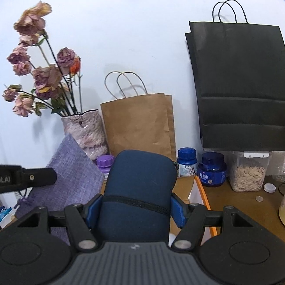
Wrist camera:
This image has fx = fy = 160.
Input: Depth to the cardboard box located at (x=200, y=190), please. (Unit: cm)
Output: 30.6 centimeters
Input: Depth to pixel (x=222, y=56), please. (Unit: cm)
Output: 30.6 centimeters
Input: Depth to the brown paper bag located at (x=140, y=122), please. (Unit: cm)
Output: 43.8 centimeters
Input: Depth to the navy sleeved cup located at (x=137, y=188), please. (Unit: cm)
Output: 12.0 centimeters
